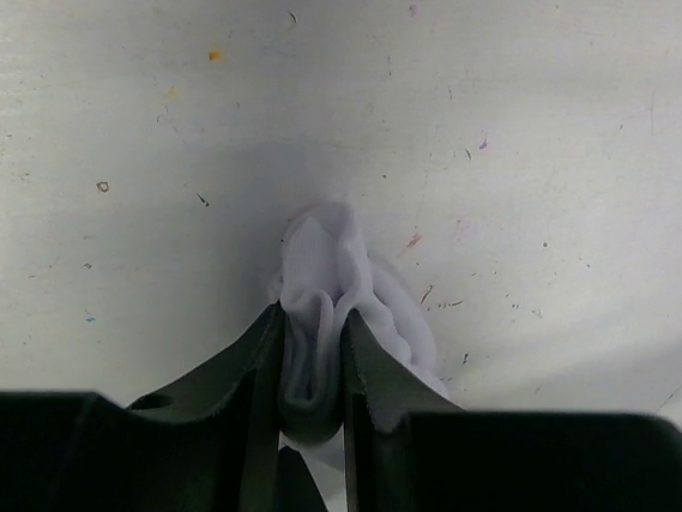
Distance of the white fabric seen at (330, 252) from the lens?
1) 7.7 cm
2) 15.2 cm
2
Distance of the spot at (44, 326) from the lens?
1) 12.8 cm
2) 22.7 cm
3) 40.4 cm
1
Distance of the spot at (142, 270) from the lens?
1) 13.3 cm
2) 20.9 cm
1
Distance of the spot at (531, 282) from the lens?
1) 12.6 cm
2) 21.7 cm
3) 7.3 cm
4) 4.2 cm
2
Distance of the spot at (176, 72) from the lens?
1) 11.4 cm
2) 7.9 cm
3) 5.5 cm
1
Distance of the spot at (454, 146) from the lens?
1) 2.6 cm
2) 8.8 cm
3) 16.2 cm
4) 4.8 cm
3
